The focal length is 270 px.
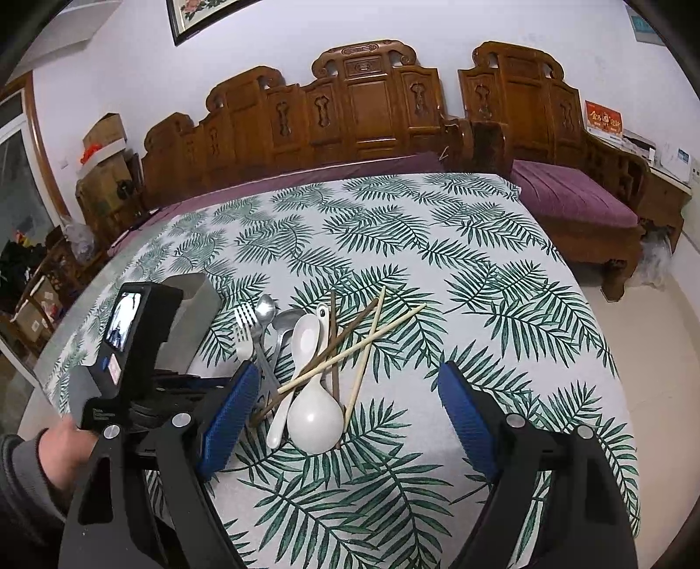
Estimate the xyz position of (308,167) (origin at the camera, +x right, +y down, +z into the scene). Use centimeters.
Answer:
(-21.0, -66.7, 129.1)

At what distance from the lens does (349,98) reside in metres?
1.074

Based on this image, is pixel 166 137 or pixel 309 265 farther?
pixel 166 137

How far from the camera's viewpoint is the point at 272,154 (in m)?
1.293

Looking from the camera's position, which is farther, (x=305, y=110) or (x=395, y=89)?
(x=305, y=110)

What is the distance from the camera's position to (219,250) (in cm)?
53.8

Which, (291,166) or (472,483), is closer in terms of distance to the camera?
(472,483)

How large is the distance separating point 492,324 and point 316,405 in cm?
20.9

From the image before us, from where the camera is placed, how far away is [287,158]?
128.7cm

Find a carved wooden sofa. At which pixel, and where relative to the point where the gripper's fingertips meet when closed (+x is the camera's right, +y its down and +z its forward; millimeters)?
(362, 109), offset (70, -943, 962)

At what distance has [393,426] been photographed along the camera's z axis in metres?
0.217

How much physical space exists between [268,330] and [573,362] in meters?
0.369

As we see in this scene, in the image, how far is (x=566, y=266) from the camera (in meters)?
0.313

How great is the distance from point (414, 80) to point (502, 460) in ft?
4.685

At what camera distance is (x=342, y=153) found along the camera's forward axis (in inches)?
48.07

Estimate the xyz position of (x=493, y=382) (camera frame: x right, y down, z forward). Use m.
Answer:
(0.141, 0.085, 0.224)

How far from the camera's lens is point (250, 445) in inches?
8.71

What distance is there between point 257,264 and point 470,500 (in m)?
0.453
